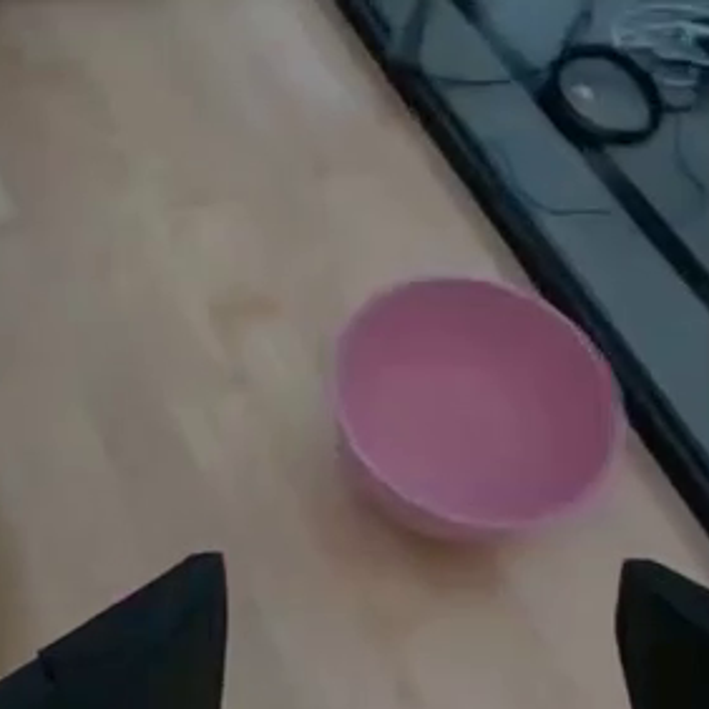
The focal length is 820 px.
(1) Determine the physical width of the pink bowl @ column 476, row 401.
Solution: About 14.6 centimeters.
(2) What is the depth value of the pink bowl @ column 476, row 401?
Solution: About 47.4 centimeters.
